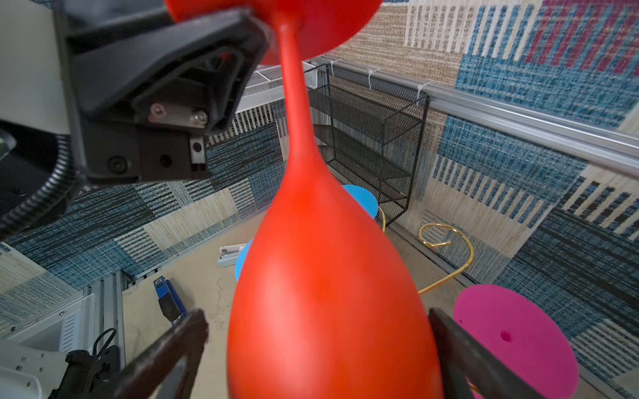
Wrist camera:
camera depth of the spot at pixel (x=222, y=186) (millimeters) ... 734
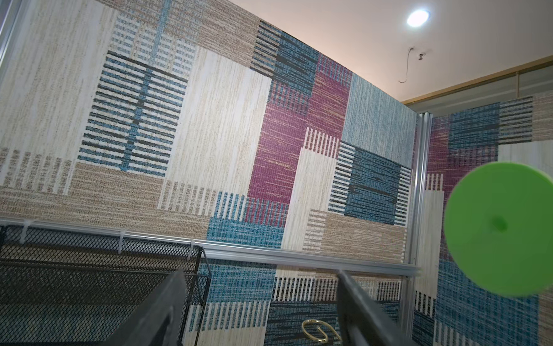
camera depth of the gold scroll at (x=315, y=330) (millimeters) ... 663
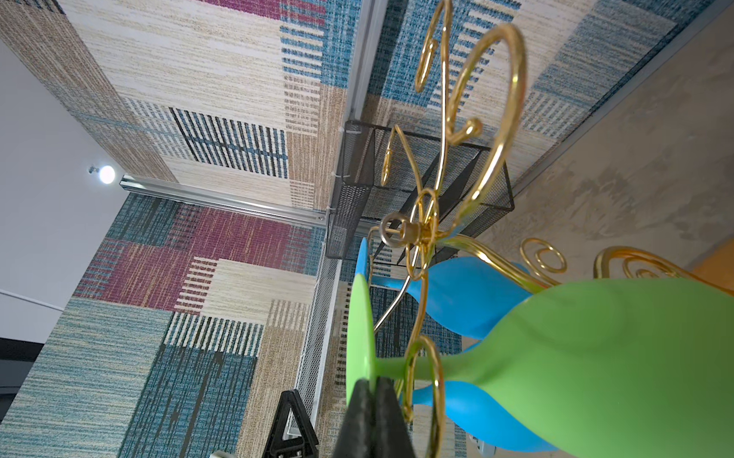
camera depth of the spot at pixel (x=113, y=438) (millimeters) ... 586
